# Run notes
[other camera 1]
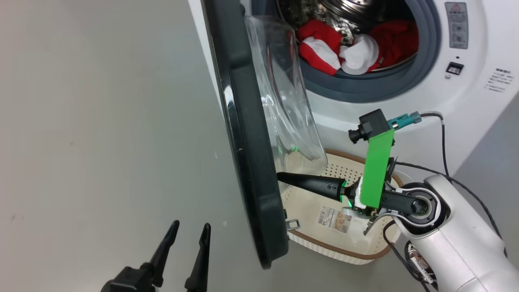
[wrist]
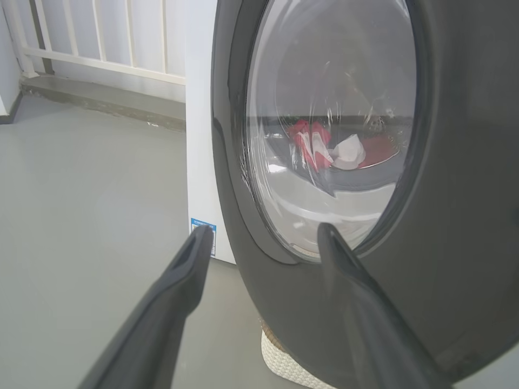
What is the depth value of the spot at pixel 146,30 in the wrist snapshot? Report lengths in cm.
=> Approximately 95.8cm.
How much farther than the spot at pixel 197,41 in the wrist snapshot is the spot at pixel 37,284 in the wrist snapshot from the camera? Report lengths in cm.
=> Approximately 14.2cm.
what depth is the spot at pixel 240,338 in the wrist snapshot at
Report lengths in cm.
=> Close to 52.5cm.
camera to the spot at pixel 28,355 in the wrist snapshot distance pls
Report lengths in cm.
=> Looks like 44.3cm.
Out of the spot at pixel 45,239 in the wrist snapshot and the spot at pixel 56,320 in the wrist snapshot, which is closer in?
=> I'd say the spot at pixel 56,320 in the wrist snapshot.
